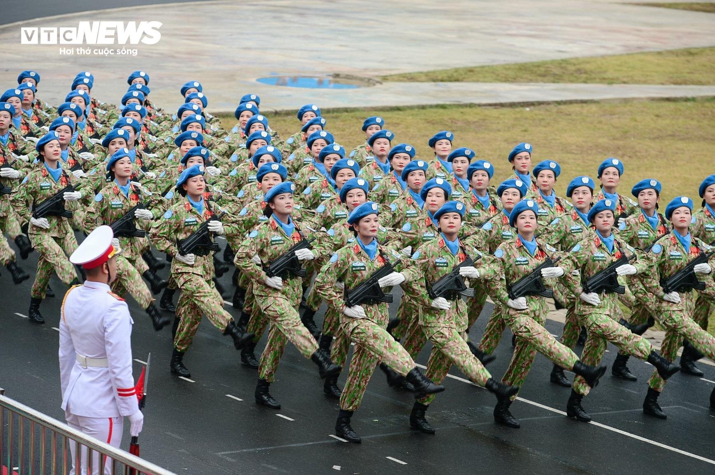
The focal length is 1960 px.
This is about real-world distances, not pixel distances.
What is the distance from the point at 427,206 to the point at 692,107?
117 ft

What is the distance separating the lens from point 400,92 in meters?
53.2

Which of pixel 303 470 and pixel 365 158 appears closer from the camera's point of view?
pixel 303 470

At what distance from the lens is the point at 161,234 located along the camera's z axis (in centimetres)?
1877

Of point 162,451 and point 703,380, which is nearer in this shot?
point 162,451

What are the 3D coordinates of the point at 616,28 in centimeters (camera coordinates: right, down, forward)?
(1040, -841, 7856)

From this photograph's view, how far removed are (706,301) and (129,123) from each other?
8625 millimetres

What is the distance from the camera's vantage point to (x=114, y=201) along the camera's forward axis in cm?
2036

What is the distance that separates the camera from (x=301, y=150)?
26.3 m

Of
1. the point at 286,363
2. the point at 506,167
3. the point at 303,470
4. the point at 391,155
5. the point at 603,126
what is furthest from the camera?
the point at 603,126

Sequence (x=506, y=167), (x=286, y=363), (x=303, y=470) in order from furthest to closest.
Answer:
(x=506, y=167)
(x=286, y=363)
(x=303, y=470)

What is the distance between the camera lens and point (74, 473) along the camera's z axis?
11719mm

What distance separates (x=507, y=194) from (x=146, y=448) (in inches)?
279

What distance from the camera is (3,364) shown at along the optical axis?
18.0 meters

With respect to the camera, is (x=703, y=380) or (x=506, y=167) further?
(x=506, y=167)

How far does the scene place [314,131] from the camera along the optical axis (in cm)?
2592

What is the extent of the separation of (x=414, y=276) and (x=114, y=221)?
505cm

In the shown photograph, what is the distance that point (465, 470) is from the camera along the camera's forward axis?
15.1 metres

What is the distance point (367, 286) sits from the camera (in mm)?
15914

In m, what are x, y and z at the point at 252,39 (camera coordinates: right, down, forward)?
(-3.66, -6.93, 68.56)

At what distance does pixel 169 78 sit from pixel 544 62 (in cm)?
1487

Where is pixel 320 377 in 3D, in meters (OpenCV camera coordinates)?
(-0.36, 1.35, 18.86)

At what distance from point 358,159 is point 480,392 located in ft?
25.7
